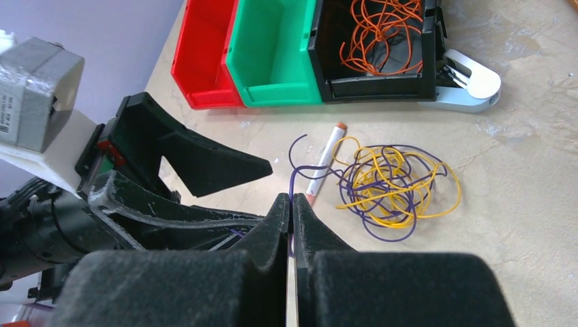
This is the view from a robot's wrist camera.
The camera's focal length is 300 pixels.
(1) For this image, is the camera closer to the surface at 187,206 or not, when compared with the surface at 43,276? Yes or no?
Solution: Yes.
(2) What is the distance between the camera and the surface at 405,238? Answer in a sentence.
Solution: The photo places the surface at 405,238 at a depth of 11.6 inches.
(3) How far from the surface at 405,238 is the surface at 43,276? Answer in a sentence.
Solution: As the crow flies, the surface at 43,276 to the surface at 405,238 is 18.0 inches.
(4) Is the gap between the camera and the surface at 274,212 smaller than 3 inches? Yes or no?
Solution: No.
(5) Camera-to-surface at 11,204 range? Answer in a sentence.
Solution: Seen from the camera, the surface at 11,204 lies at a depth of 7.5 inches.
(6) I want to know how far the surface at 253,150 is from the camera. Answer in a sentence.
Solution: The distance from the camera to the surface at 253,150 comes out to 16.9 inches.
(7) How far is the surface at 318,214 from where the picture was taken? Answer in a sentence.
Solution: The surface at 318,214 appears at a camera distance of 13.9 inches.
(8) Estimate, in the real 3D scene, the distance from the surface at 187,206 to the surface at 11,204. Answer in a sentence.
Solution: The distance of the surface at 187,206 from the surface at 11,204 is about 4.7 inches.
